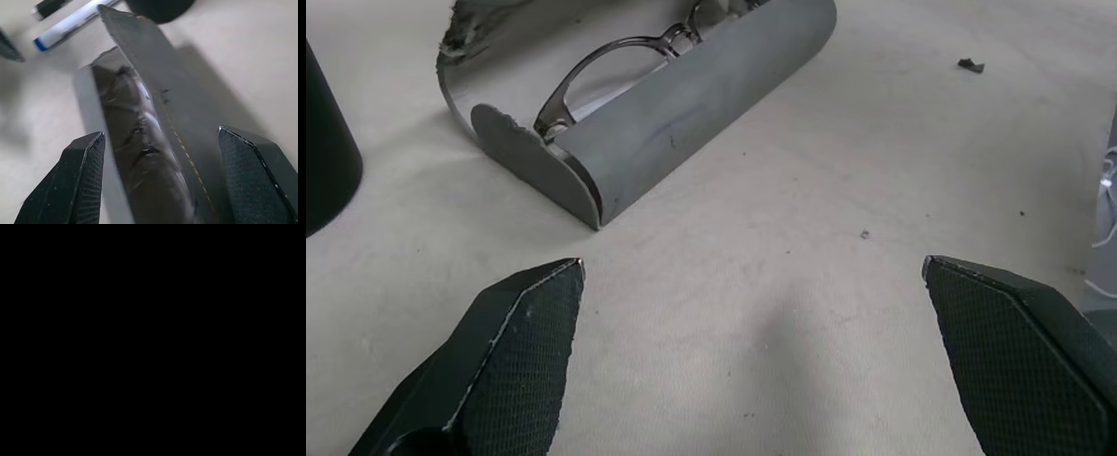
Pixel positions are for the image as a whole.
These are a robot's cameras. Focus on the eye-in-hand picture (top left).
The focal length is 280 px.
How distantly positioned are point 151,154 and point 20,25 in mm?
266

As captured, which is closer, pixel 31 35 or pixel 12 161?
pixel 12 161

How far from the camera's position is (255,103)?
16.4 centimetres

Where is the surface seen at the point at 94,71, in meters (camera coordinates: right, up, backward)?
(-0.035, 0.026, -0.181)

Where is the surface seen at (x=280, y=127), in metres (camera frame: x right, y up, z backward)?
(0.069, -0.008, -0.151)

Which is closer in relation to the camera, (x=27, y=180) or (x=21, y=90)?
(x=27, y=180)

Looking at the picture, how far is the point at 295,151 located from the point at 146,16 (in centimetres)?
14.6

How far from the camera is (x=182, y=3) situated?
0.218 metres

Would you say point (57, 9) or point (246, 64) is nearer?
point (246, 64)

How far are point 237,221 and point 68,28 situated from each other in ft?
0.766

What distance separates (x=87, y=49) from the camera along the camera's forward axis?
0.253m

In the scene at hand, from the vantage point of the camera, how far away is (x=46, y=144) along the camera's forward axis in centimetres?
21.1

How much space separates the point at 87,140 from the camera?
0.282ft

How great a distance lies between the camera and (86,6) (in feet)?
0.866

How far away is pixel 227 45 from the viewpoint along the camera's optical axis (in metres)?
0.195

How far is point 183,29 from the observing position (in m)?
0.219

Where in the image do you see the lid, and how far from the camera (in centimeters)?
(162, 87), 14.1 centimeters
